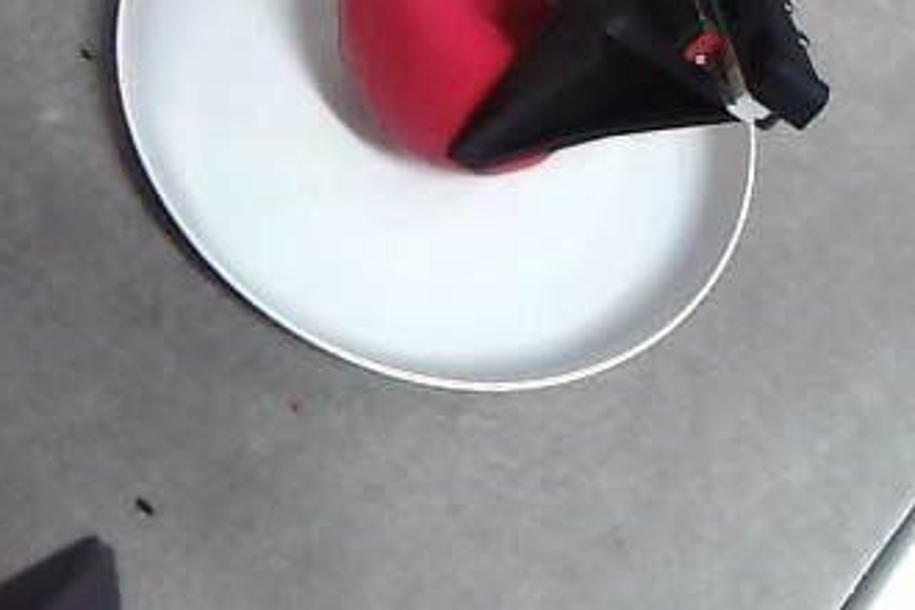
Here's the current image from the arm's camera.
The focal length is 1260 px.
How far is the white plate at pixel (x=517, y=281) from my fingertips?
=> about 23.8 cm
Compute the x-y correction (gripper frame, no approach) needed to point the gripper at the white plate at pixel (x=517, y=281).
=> left 2.0 cm, down 6.0 cm
